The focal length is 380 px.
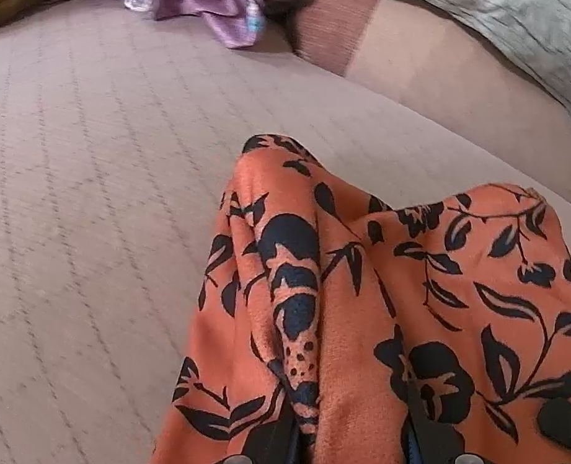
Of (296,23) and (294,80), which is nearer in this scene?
(294,80)

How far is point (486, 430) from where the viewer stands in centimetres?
11.7

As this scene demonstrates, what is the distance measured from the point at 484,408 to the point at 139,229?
0.203m

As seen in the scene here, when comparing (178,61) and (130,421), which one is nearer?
(130,421)

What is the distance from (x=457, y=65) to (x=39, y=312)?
55.3 cm

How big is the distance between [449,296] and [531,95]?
481mm

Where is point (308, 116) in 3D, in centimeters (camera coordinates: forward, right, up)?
(36.9, 2.0, 11.6)

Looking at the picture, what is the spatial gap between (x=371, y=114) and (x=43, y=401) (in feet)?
1.358

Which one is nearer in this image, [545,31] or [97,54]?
[97,54]

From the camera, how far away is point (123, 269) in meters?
0.196

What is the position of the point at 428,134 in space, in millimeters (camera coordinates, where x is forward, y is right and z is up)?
(450, 175, 129)

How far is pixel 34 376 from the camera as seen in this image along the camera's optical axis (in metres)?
0.142

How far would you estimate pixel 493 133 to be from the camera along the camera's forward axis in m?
0.521

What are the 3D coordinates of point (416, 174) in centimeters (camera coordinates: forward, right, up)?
(36.8, 13.1, 6.1)

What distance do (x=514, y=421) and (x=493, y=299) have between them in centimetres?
6.9

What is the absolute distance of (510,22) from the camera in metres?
0.375

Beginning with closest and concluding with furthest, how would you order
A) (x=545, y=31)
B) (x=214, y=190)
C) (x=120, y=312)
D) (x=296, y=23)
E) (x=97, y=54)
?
(x=120, y=312), (x=214, y=190), (x=97, y=54), (x=545, y=31), (x=296, y=23)

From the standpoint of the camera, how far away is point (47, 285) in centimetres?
17.3

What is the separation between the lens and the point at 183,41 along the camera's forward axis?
0.385 metres

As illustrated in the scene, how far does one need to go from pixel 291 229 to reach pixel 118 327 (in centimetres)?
11.1

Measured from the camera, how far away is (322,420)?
8.5 cm

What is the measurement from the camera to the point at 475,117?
512mm

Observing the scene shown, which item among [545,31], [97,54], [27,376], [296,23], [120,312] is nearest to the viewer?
[27,376]
